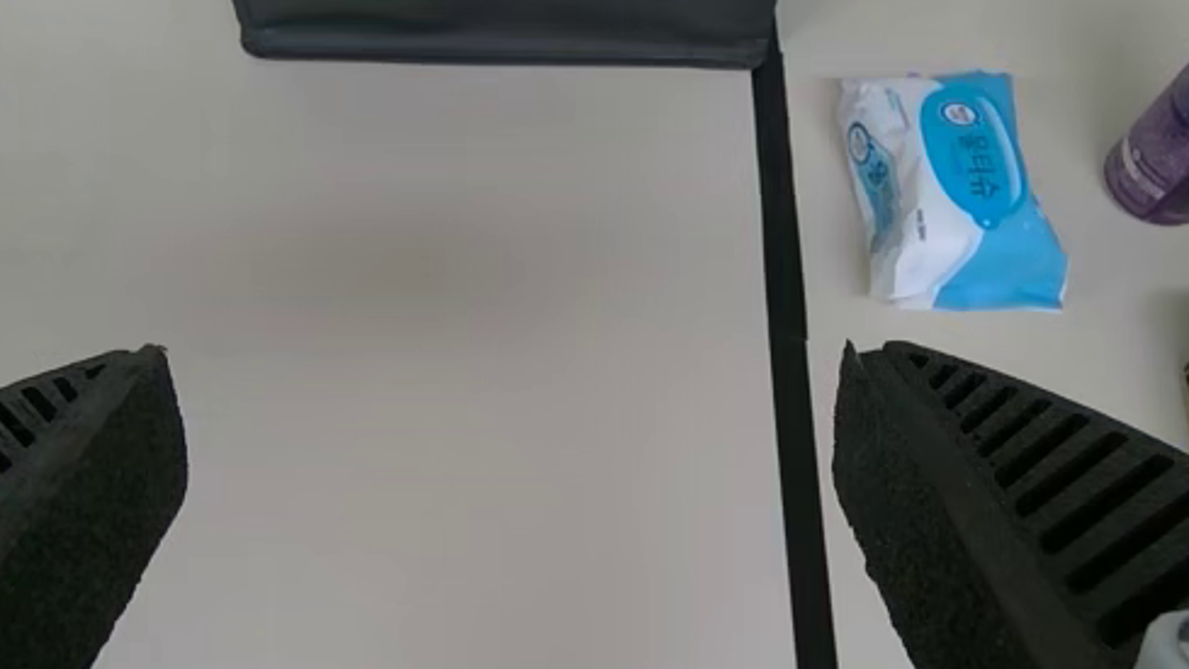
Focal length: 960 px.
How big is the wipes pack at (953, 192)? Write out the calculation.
Actual span ≈ 11.8 cm
Endpoints: (933, 77), (974, 307)
Span in pixels = √((974 - 933)² + (307 - 77)²) = 234 px
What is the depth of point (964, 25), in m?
0.560
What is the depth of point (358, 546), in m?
0.427
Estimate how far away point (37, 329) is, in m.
0.470
